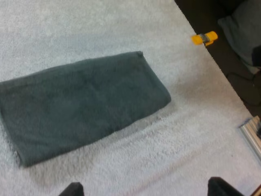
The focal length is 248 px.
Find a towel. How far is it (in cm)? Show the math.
Pixel: (82, 104)
Edges: (69, 64), (98, 139)
Size in the image = sqrt((98 - 69)^2 + (139 - 64)^2) = 80 px
Actual size ≈ 12.0 cm
Depth = focal length * actual size / size in the image = 248 * 12.0 / 80 = 37.2 cm
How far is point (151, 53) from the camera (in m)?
0.490
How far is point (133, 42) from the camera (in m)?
0.474
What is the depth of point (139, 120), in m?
0.403
